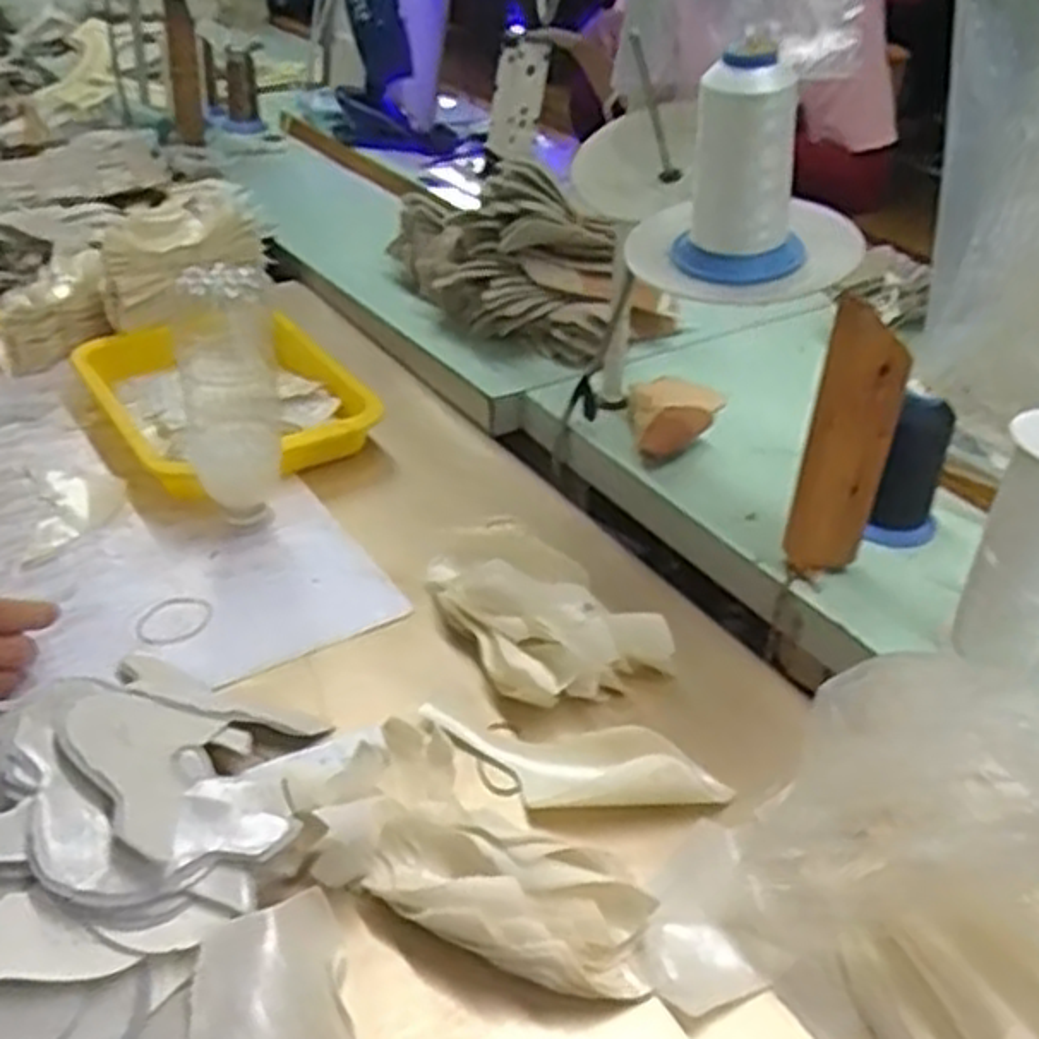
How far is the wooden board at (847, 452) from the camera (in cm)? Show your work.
Opposite edges: (869, 303), (805, 577)
Physical span ~ 17.8 cm
Span in the image = sqrt((869 - 805)**2 + (577 - 303)**2) = 281 px
Focal length ~ 1080 px
Depth = focal length * physical span / span in the image = 1080 * 17.8 / 281 = 68.4 cm
